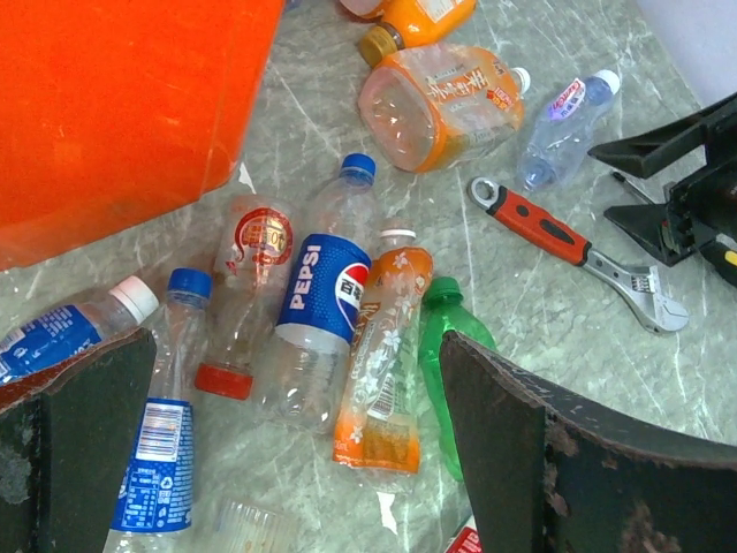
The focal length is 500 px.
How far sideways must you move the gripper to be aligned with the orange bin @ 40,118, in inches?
left: 5.0 inches
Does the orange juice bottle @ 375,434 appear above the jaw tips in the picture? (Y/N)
N
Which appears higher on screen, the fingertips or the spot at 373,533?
the fingertips
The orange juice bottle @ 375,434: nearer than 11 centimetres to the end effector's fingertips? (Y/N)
N
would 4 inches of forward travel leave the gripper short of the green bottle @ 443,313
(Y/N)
Y
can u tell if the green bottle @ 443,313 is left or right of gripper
right
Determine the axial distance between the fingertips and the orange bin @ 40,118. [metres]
0.129 metres
